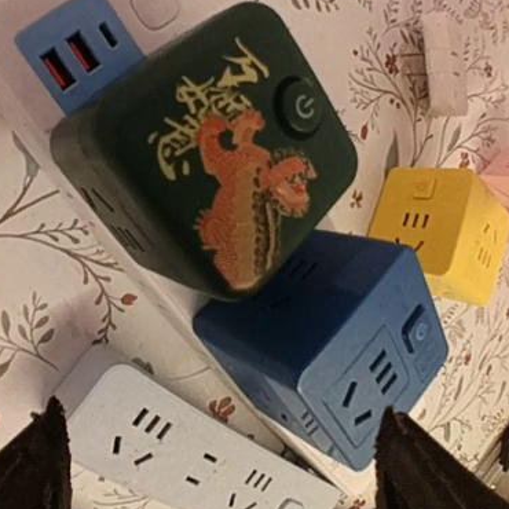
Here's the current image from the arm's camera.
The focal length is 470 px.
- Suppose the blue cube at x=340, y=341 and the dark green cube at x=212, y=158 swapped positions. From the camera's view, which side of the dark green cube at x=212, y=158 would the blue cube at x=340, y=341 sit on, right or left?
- Left
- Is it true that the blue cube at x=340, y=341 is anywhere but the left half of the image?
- Yes
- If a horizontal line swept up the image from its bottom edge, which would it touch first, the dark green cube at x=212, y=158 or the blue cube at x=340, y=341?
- The blue cube
